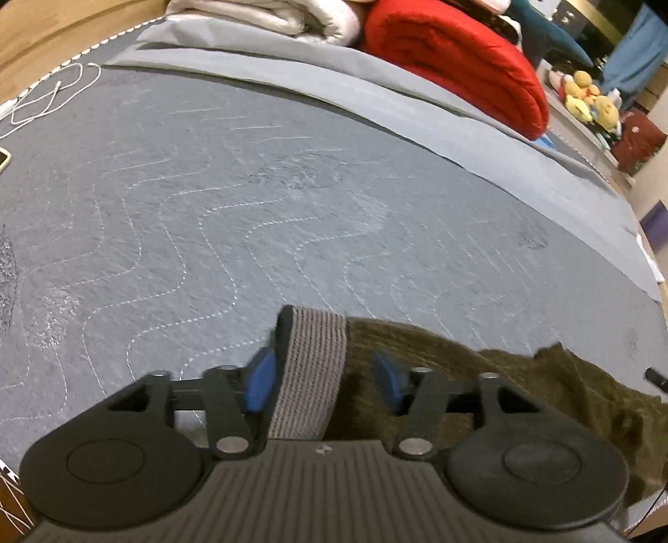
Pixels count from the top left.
Looking at the grey quilted bed at (x=250, y=208) and the red blanket at (x=454, y=62), what sits nearer the lens is the grey quilted bed.
Pixel (x=185, y=211) lies at roughly 291 mm from the camera.
Of pixel (x=370, y=48) and pixel (x=137, y=179), the one nearer the lens is pixel (x=137, y=179).
Of the two, pixel (x=317, y=285) and pixel (x=222, y=35), the one nearest the camera is pixel (x=317, y=285).
In camera coordinates, pixel (x=314, y=53) has a depth of 514 mm.
Straight-line distance, pixel (x=370, y=48) to the red blanket at (x=454, y=62): 202 mm.
Judging by eye, pixel (x=112, y=138) is 312 mm from the camera.
The Euclidean distance from pixel (x=317, y=285) to the grey quilted bed at (x=250, y=208) measures 109 mm.
